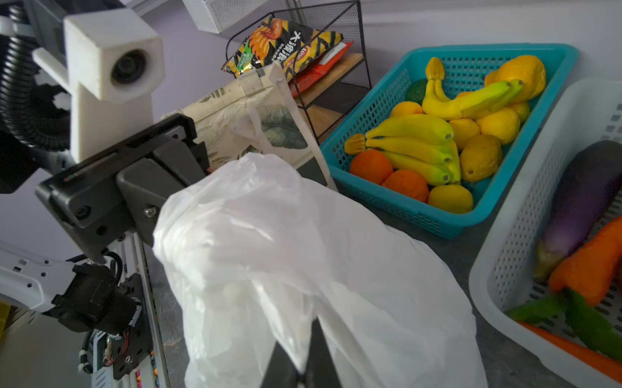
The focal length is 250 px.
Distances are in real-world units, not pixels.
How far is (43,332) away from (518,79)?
103.5 centimetres

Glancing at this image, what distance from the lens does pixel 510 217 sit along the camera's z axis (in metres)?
0.268

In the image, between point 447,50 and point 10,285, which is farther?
point 447,50

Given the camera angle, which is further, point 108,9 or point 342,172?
point 342,172

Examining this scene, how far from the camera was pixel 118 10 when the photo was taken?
0.106 m

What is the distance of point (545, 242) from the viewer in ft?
1.012

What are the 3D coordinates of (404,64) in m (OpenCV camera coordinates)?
(0.194, -0.253, 0.524)

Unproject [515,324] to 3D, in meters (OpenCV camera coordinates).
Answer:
(0.166, 0.099, 0.218)

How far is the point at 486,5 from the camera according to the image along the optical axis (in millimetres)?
422

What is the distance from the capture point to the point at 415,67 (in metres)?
0.533

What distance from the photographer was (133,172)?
0.143 m

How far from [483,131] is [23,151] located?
0.572 meters

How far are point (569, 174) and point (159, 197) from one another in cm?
46.0

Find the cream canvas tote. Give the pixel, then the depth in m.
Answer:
(247,112), 0.281 m

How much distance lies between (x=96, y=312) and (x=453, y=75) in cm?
75.7

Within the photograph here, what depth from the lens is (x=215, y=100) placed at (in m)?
0.437

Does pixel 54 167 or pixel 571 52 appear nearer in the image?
pixel 54 167

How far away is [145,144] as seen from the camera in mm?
160
